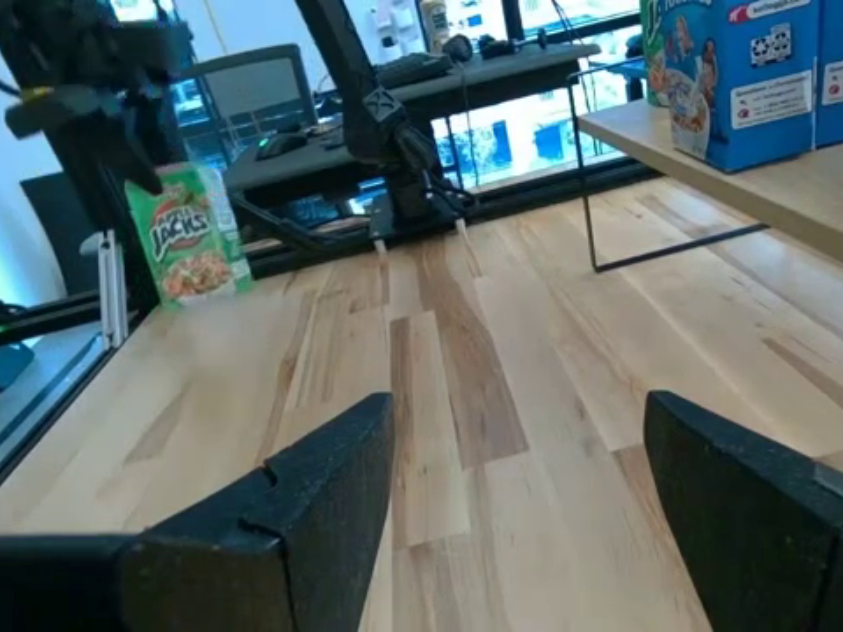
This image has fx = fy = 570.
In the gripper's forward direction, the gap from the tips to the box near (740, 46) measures 18 centimeters.
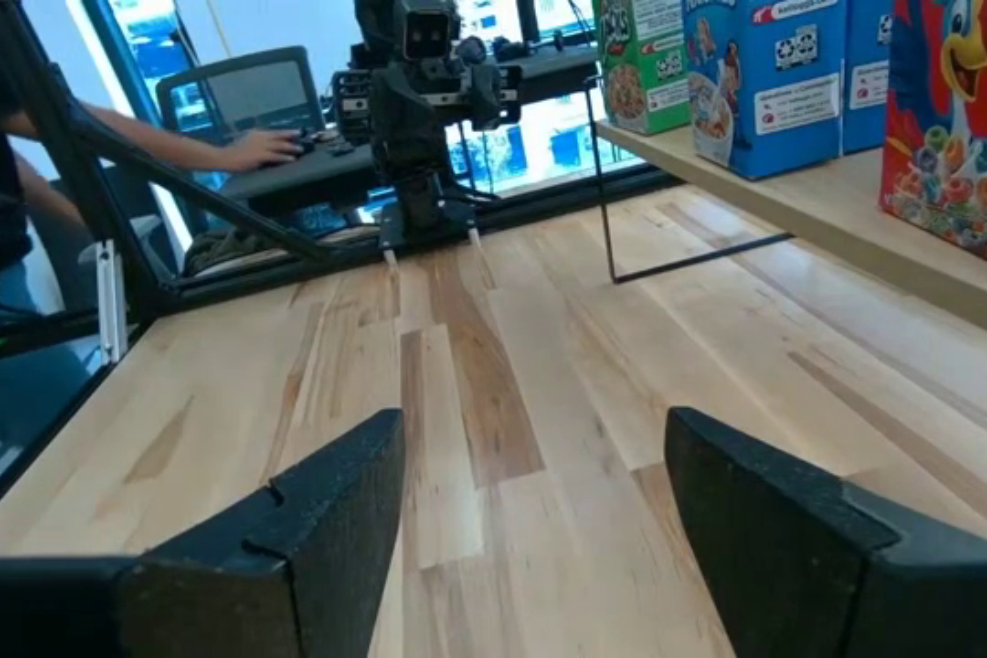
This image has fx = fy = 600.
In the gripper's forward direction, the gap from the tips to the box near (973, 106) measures 8 centimeters.
